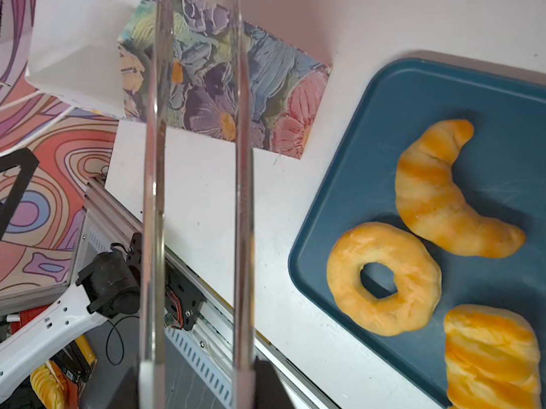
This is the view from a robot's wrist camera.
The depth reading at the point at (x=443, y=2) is 36.9 cm.
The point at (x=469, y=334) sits 33.3 cm from the camera.
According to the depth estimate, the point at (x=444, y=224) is 33.7 cm from the camera.
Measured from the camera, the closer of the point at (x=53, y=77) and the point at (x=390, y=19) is the point at (x=53, y=77).
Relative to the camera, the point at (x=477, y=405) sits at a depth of 32.6 cm.
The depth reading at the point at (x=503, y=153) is 35.1 cm.
